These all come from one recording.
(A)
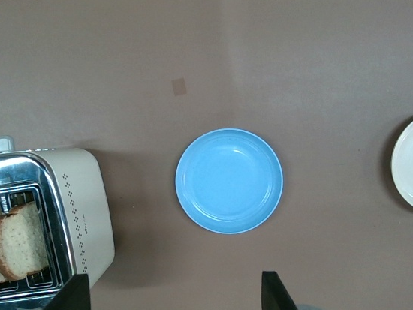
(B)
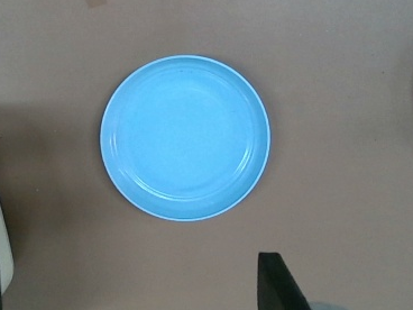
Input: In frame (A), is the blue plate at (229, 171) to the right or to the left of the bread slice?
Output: Right.
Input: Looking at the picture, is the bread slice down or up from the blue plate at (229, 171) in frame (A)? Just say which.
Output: Down.
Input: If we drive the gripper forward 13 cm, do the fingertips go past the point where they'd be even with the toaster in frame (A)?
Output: No.
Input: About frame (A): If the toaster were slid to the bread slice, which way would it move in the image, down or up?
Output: Down.
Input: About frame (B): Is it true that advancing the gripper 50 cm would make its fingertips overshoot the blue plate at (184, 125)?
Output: Yes.
